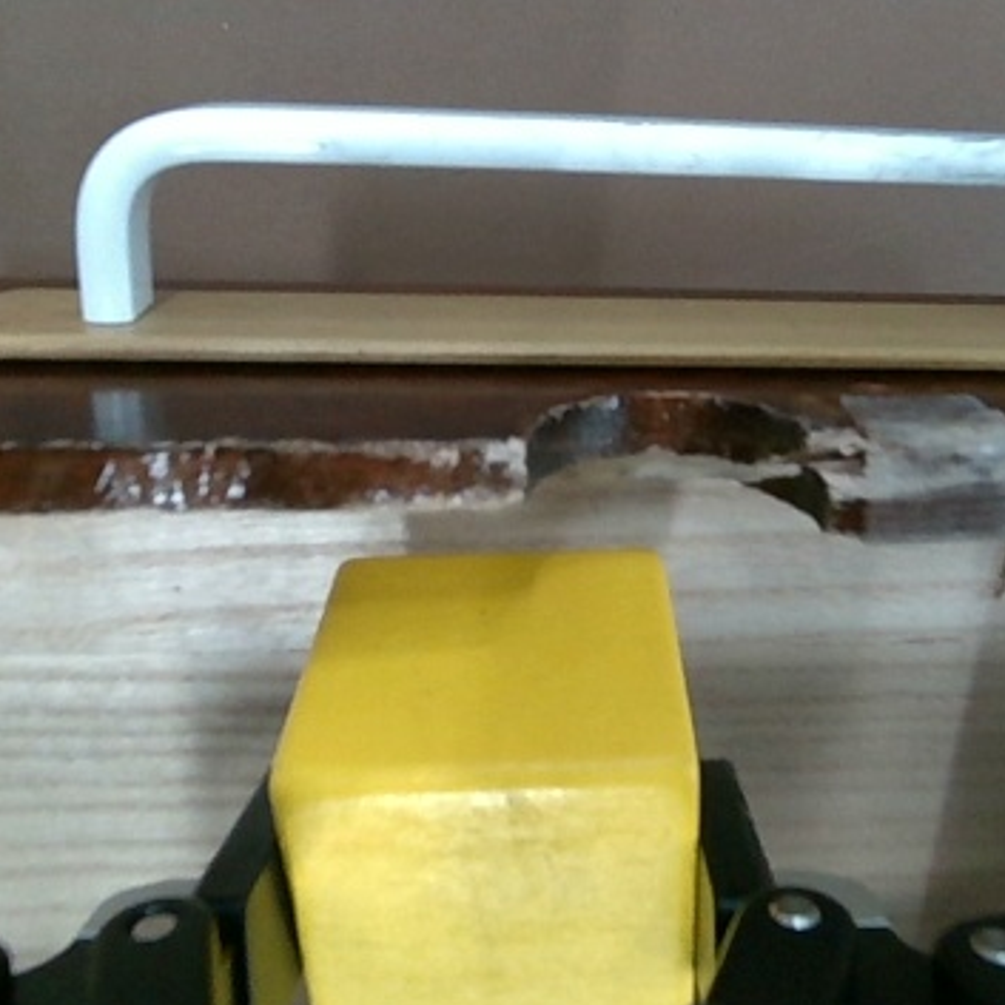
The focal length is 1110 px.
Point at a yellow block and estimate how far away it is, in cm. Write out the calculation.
Position in the image: (488, 761)
Endpoints: (277, 811), (696, 800)
Size in pixels = √((696 - 277)² + (811 - 800)²) = 419 px
Real size ≈ 4.8 cm
Depth = focal length · real size / size in pixels = 1110 · 4.8 / 419 = 12.7 cm
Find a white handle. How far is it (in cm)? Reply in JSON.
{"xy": [254, 135], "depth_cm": 15.0}
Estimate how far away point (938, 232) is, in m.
0.328
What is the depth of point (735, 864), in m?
0.127
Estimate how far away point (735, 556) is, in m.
0.220
